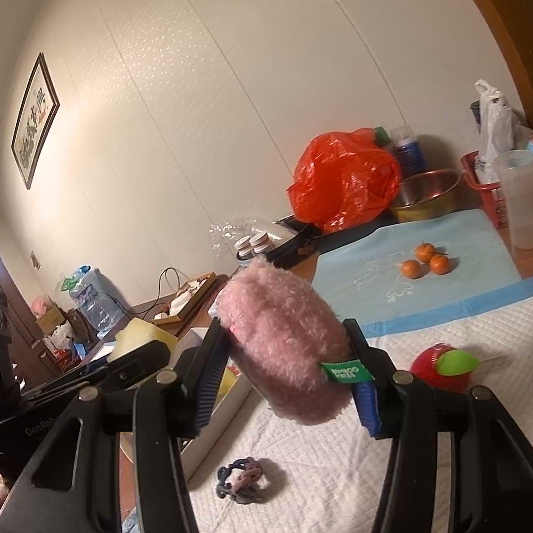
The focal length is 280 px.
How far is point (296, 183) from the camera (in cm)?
62.7
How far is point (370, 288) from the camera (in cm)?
47.4
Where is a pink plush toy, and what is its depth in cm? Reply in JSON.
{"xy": [281, 324], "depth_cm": 9.6}
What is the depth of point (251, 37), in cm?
66.0
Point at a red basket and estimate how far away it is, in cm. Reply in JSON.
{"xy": [494, 204], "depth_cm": 37.2}
